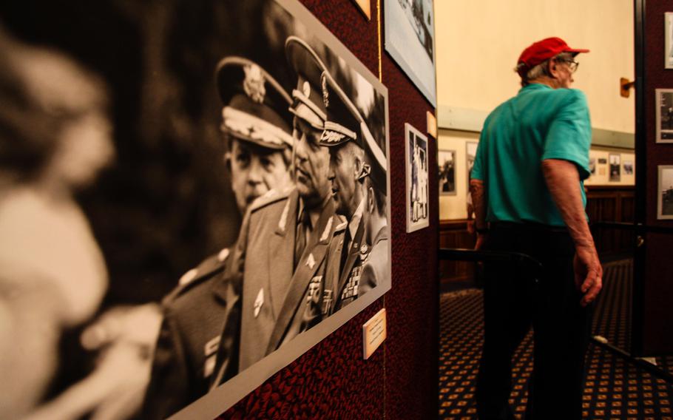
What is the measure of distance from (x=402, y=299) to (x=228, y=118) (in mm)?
848

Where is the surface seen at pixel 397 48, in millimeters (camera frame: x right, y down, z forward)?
(167, -443, 963)

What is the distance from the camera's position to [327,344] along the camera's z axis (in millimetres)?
602

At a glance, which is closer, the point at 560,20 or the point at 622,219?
the point at 560,20

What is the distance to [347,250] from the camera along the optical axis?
65 centimetres

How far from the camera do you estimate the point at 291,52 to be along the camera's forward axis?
1.54 ft

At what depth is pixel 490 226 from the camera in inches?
56.6

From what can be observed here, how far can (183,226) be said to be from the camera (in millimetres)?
313

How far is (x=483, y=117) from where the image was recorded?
15.6 feet

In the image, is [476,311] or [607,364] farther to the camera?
[476,311]

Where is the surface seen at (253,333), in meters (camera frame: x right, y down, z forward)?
(-0.10, 0.14, 0.41)

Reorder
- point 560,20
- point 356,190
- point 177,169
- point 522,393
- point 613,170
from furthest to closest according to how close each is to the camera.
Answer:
point 613,170
point 560,20
point 522,393
point 356,190
point 177,169

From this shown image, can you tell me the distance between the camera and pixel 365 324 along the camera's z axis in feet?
2.48

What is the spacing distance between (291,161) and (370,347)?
0.50 metres

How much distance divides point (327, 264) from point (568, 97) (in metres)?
1.12

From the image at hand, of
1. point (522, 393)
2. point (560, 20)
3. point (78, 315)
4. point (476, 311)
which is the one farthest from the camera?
point (560, 20)

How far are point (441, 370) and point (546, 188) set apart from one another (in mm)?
1660

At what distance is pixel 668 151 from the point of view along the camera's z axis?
246 cm

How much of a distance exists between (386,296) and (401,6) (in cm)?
81

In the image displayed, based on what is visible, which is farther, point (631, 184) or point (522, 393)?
point (631, 184)

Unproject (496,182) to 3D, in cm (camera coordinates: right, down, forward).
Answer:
(65, -11, 143)

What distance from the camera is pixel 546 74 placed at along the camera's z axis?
56.2 inches

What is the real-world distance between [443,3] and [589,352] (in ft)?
13.6
